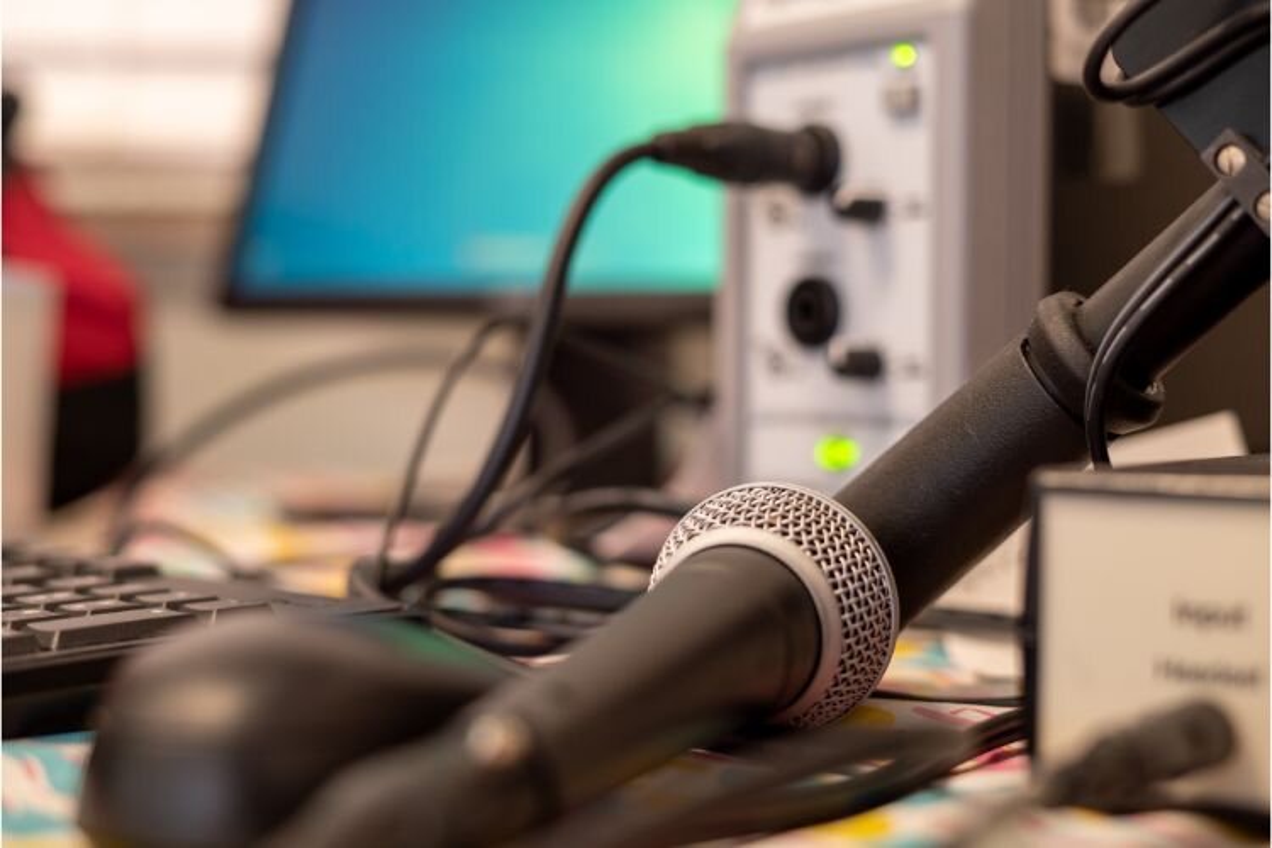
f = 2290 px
How far back from the lens is the black microphone shaft at (670, 670)?
Answer: I'd say 16.4 inches.
Which sits closer to the camera, point (989, 97) or the black keyboard key at (107, 628), in this frame?
Answer: Should be the black keyboard key at (107, 628).
Which sits in front relative to the camera, point (753, 645) or point (875, 268)?
Answer: Point (753, 645) is closer.
